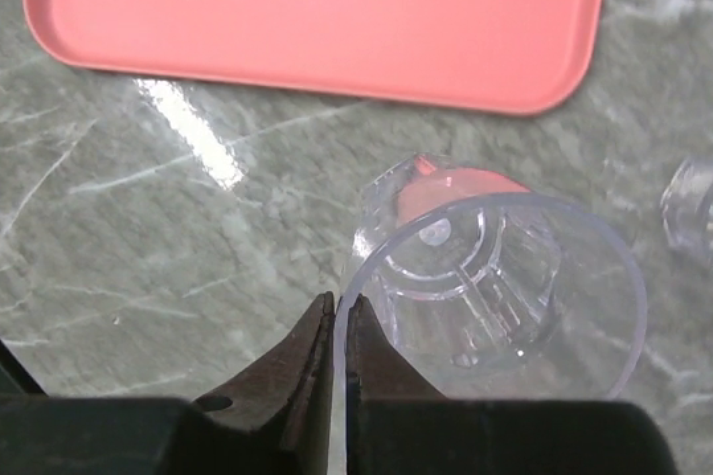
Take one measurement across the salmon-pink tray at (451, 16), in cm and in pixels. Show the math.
True size ≈ 30.7 cm
Edges: (28, 20), (597, 20)
Apparent size = 597 - 28 = 569 px
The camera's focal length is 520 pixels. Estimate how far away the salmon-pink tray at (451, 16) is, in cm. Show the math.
Depth = focal length · true size / apparent size = 520 · 30.7 / 569 = 28.1 cm
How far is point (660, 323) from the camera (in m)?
0.292
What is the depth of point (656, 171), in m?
0.279
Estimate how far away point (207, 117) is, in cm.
29.8
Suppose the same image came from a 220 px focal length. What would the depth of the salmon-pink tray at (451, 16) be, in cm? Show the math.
Depth = focal length · true size / apparent size = 220 · 30.7 / 569 = 11.9 cm
